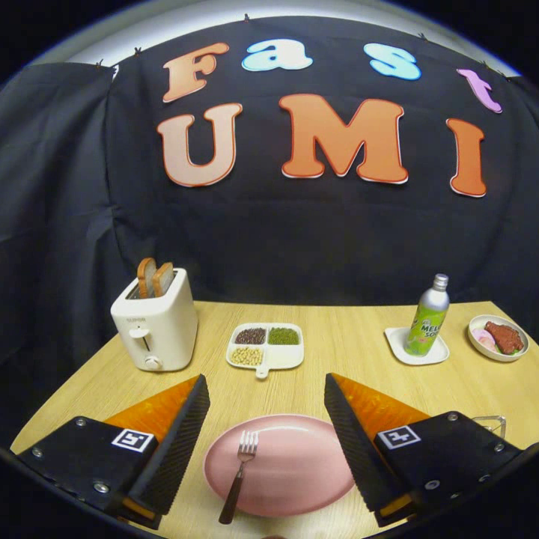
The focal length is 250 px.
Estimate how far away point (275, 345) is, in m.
0.51
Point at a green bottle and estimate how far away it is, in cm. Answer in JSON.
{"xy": [435, 300], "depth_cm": 37.2}
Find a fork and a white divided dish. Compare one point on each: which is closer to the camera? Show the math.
Fork: pixel (248, 436), depth ≈ 28.3 cm
White divided dish: pixel (281, 354), depth ≈ 48.0 cm
Depths: 28.3 < 48.0
Closer to the camera: fork
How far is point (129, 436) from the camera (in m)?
0.06
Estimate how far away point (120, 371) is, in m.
0.43
